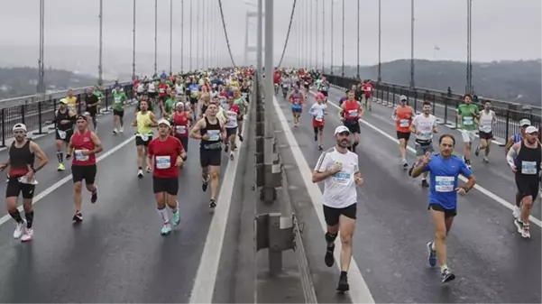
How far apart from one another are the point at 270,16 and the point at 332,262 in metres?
6.14

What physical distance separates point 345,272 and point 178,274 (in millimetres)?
1936

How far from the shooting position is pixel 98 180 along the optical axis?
15.3 metres

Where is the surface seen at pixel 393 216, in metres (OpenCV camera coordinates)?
(2.00, 1.06, 11.43)

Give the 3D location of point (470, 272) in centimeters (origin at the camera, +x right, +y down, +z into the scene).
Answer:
(234, 142, 823)

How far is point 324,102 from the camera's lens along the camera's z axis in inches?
880

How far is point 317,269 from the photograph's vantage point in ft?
27.2

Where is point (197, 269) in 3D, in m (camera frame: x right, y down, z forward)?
(-0.85, 1.37, 8.19)

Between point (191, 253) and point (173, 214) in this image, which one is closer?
point (191, 253)

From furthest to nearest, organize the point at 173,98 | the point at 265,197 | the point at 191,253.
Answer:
the point at 173,98 > the point at 265,197 > the point at 191,253

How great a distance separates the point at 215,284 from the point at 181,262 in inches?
40.6

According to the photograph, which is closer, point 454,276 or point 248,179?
point 454,276

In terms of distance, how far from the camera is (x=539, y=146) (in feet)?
34.3

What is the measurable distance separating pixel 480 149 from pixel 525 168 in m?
9.38

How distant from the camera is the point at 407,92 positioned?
40.4m

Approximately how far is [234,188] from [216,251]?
5000 mm

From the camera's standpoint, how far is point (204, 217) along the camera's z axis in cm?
1122

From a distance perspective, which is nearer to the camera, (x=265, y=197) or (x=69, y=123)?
(x=265, y=197)

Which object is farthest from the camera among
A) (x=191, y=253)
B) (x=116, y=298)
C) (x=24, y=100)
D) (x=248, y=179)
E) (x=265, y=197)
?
(x=24, y=100)

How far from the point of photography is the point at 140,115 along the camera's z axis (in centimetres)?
1620

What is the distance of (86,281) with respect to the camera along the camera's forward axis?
776cm

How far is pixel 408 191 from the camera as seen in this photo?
45.7ft

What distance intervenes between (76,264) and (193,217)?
9.87 feet
